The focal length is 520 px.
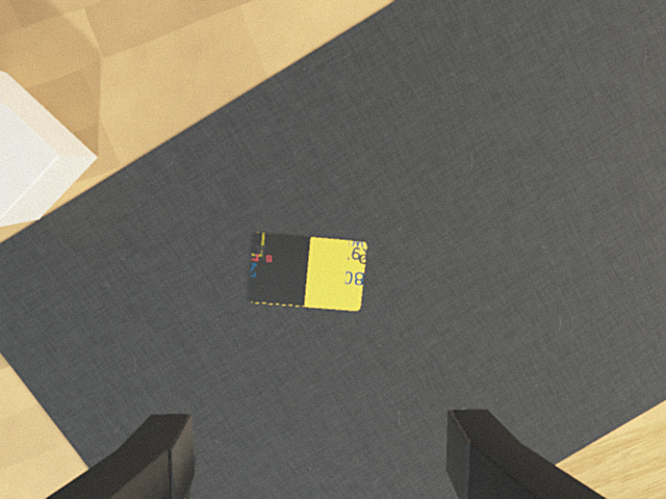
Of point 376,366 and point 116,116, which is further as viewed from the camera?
point 376,366

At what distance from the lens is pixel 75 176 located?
36.8 cm

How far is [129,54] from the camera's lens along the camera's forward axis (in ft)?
1.20

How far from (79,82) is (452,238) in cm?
29.4

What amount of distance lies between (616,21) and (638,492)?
1.49m

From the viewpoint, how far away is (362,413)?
1.370 ft

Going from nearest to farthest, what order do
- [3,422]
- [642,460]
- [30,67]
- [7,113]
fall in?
[7,113], [30,67], [3,422], [642,460]

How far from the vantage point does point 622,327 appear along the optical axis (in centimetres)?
42.1

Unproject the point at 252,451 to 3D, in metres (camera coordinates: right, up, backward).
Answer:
(-0.065, -0.162, -0.416)

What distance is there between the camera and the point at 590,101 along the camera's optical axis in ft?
1.28

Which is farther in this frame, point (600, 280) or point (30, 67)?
point (600, 280)

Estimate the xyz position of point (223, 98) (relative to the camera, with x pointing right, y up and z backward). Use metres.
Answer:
(-0.079, 0.109, -0.374)

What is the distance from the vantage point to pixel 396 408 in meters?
0.42

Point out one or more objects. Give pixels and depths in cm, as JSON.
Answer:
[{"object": "card", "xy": [307, 271], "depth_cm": 39.6}]

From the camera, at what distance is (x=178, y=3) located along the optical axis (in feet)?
1.19

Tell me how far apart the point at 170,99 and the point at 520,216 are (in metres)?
0.28

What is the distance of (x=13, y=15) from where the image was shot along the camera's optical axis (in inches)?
14.05

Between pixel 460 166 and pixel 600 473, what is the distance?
138.6 cm
